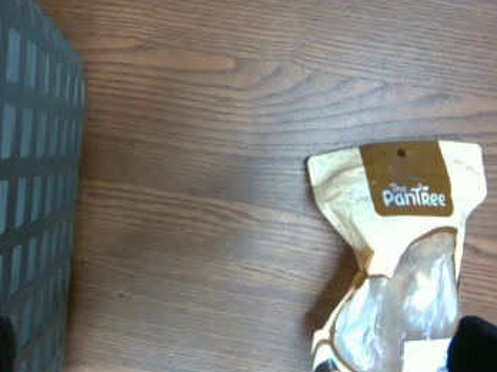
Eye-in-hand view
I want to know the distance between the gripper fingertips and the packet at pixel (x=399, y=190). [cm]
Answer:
31.3 centimeters
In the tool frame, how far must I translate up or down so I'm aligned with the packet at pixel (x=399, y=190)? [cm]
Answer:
down: 10.5 centimeters
